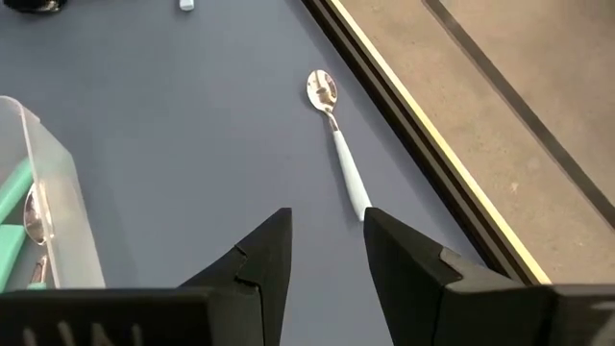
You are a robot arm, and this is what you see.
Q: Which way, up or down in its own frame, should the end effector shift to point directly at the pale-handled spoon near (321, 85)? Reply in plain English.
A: For pointing at the pale-handled spoon near (321, 85), the required vertical shift in the gripper's frame is up.
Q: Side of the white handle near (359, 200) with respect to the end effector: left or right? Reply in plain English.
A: Relative to the gripper, the white handle near (359, 200) is on the right.
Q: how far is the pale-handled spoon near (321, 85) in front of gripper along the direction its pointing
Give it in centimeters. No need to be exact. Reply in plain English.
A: Only counting the approach direction, the pale-handled spoon near (321, 85) is forward of the fingertip plane by 23 centimeters.
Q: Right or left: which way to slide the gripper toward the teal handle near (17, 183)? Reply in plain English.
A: To reach the teal handle near (17, 183), the hand has to go left.
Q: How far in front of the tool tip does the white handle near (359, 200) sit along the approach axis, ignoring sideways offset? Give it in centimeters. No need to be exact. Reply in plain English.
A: The approach depth from the fingertips to the white handle near (359, 200) is about 16 centimeters.
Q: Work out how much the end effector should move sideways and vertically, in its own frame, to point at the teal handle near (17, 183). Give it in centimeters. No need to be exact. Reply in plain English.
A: Aligning the claw with the teal handle near (17, 183) in the gripper's own frame takes 24 centimeters to the left and 4 centimeters down.
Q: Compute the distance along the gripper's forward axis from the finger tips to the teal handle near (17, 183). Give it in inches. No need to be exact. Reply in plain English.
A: The fingertips would draw level with the teal handle near (17, 183) after a forward move of 5 inches.
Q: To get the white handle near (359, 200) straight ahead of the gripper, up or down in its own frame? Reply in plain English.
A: To aim directly at the white handle near (359, 200), the end effector must shift, in its own frame, down.
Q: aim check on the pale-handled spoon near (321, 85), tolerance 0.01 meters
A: nope
